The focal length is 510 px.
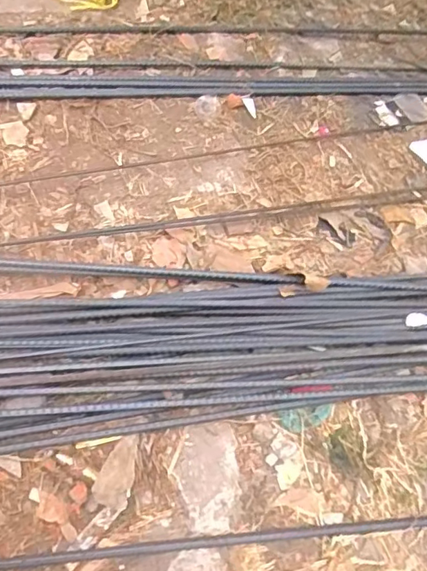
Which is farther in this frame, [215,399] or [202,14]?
[202,14]

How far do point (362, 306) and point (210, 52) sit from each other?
558mm

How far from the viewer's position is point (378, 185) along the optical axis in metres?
0.94

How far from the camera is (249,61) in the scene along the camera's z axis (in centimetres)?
98.6

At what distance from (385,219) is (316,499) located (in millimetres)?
474

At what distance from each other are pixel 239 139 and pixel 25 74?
38.7cm

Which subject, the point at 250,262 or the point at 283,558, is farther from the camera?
the point at 250,262

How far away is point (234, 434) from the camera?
0.67 meters

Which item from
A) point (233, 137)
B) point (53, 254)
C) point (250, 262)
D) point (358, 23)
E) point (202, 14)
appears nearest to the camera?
point (53, 254)

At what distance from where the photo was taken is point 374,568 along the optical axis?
0.65 m

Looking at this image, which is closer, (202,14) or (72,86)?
(72,86)

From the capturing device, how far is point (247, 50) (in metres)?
0.99

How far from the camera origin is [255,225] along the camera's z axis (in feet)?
2.73

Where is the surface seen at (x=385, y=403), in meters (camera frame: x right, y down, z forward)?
(0.227, 0.155, 0.749)

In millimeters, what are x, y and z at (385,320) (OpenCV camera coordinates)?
(239, 46, 778)

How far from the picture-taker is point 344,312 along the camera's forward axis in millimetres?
757

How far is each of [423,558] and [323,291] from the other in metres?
0.33

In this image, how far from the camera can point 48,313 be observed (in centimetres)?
62.8

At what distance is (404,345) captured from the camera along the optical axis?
2.517 feet

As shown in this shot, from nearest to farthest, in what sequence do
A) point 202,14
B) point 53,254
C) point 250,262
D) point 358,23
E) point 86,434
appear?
point 86,434
point 53,254
point 250,262
point 202,14
point 358,23

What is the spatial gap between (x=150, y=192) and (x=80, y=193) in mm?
114

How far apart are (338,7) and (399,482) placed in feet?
3.31

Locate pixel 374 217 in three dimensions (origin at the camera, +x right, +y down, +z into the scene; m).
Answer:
(0.268, -0.119, 0.905)
